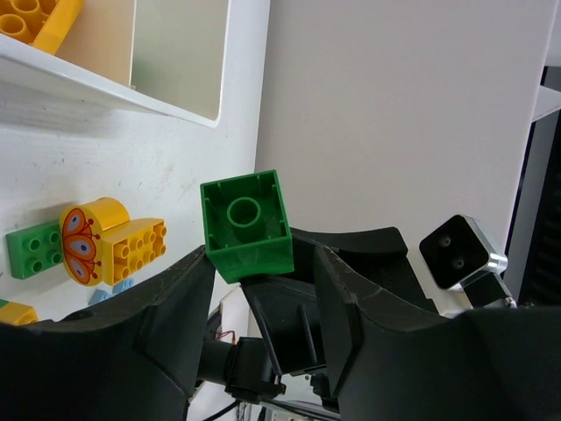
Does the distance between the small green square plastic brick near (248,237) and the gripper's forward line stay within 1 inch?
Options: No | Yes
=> Yes
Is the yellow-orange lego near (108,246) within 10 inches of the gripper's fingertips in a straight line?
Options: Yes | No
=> Yes
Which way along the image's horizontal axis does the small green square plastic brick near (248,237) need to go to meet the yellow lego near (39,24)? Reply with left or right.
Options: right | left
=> left
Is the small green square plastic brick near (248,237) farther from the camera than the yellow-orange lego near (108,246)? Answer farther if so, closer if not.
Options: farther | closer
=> closer
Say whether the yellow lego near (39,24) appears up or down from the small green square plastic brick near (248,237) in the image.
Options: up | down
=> up
